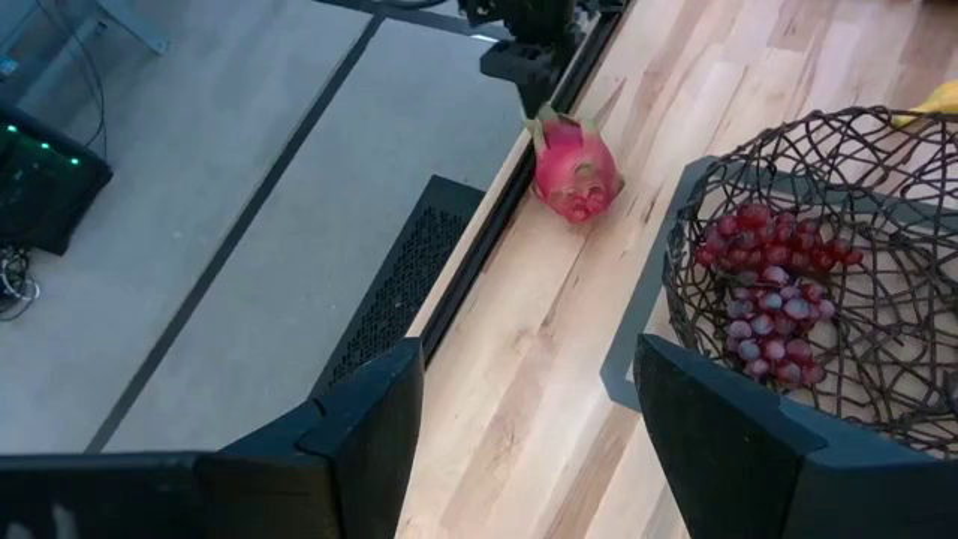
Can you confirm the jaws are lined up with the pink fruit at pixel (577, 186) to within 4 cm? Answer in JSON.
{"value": false}
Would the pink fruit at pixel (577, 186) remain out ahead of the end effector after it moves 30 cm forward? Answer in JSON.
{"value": true}
